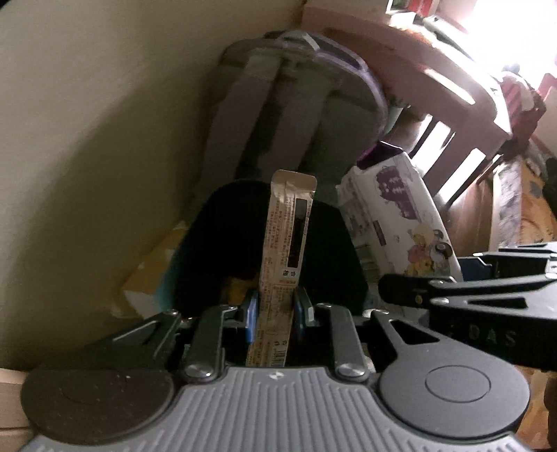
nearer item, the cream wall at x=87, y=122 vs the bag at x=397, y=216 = bag
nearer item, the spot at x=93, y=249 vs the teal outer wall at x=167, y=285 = teal outer wall at x=167, y=285
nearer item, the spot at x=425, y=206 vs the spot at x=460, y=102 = spot at x=425, y=206
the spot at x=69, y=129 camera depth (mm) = 249
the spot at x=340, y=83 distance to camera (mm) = 305
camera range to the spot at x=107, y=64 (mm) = 237
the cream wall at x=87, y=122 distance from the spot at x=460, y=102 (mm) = 677
